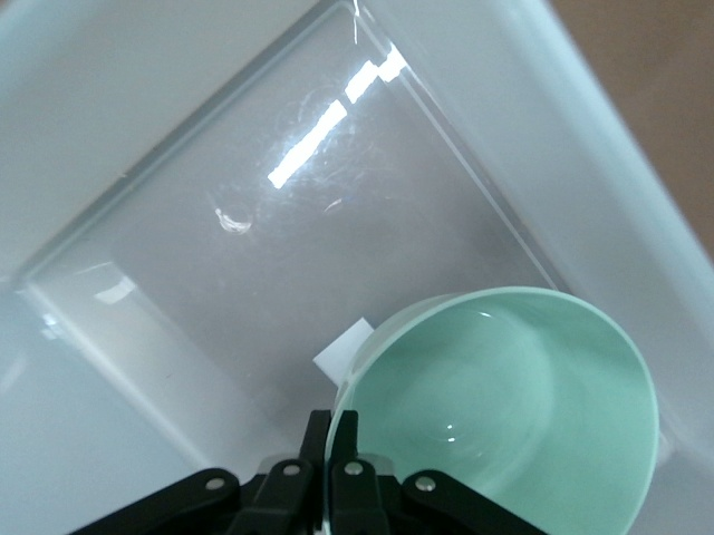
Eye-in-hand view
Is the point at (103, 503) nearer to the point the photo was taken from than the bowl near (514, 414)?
no
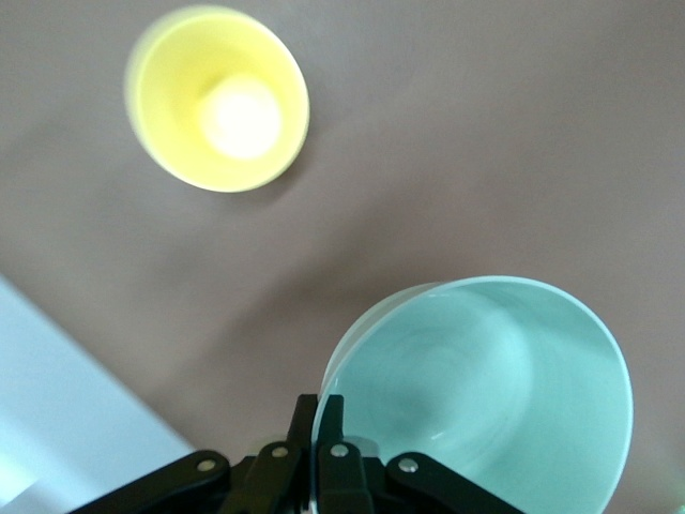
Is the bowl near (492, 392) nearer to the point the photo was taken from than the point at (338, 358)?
no
